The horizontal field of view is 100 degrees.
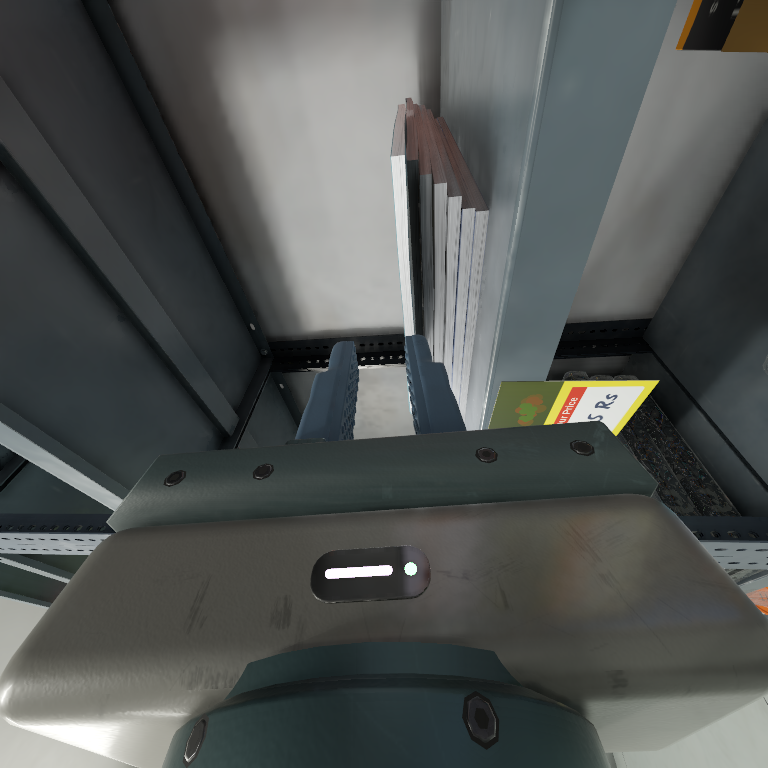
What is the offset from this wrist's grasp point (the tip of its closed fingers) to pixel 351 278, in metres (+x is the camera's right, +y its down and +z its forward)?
(-0.056, -0.172, 0.399)

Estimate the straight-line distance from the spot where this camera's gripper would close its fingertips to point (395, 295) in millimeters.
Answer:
444

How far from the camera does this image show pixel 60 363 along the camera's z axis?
11.92 inches

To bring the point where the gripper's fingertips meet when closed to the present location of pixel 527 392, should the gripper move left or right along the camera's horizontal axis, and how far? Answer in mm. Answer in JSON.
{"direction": "right", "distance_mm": 85}

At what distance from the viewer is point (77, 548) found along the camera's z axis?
45.6 centimetres

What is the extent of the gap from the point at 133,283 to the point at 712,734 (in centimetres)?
214.9

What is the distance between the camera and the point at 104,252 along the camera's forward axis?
1.098ft

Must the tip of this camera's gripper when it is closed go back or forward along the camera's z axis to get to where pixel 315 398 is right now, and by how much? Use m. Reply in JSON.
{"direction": "back", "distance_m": 0.045}

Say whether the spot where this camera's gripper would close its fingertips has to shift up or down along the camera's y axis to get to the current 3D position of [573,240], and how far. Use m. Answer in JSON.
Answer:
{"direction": "up", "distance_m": 0.042}

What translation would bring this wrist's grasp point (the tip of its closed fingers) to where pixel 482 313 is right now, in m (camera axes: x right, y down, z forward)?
(0.059, -0.027, 0.023)

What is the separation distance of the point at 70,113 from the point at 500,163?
1.471 feet

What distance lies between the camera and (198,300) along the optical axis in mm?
497

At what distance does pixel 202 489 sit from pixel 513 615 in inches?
2.52

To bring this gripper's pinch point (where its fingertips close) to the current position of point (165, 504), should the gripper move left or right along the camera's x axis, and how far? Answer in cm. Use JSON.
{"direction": "left", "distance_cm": 4.5}

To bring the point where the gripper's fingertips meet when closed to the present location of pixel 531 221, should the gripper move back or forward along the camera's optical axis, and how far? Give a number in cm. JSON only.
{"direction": "back", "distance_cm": 4.3}

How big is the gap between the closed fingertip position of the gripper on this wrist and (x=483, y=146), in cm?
12.1

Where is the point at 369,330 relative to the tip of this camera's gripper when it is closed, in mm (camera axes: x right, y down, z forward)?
(-28, -93, 477)

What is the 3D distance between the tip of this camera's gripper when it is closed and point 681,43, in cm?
28.9

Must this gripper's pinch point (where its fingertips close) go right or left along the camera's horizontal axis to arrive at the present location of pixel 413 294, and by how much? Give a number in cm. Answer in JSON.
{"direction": "right", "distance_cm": 1.9}

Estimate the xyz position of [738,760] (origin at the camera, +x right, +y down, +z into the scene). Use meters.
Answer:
(1.164, 1.236, 1.045)
